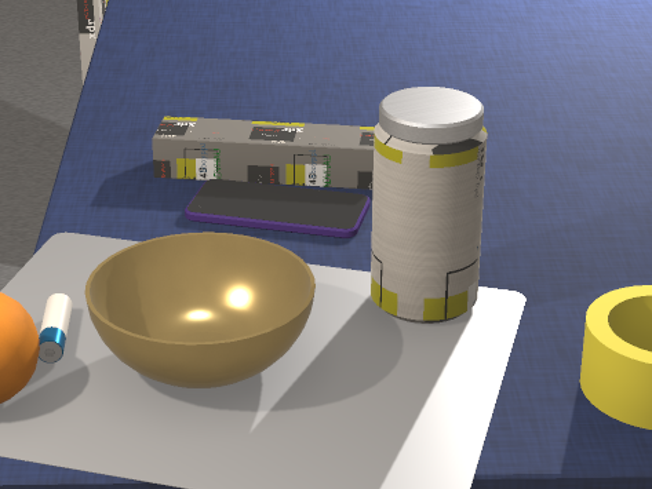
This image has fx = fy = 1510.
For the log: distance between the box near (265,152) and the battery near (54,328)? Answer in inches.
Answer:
11.9
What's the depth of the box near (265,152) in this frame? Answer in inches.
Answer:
49.8
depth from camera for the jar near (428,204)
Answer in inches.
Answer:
40.4
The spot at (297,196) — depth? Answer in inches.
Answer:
48.8
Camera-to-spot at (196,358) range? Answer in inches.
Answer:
37.1
